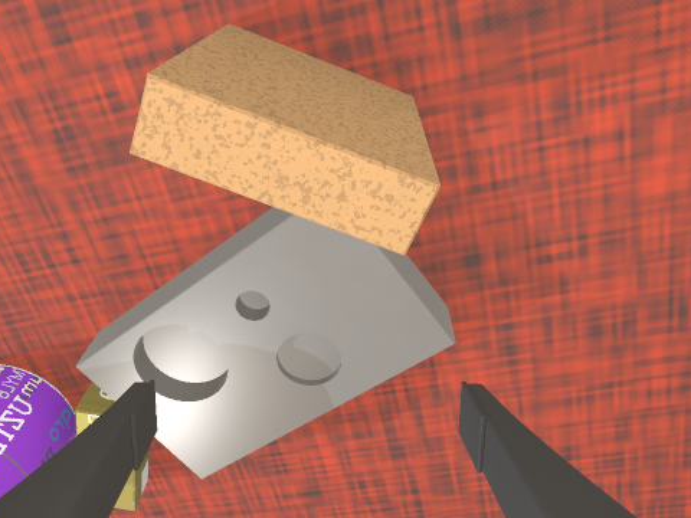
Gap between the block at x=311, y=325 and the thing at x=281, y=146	15 millimeters
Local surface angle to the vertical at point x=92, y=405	1 deg
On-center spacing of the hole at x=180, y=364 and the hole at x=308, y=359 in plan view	58 millimeters
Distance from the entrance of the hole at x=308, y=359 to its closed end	4 millimeters
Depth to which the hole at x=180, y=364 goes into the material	14 millimeters
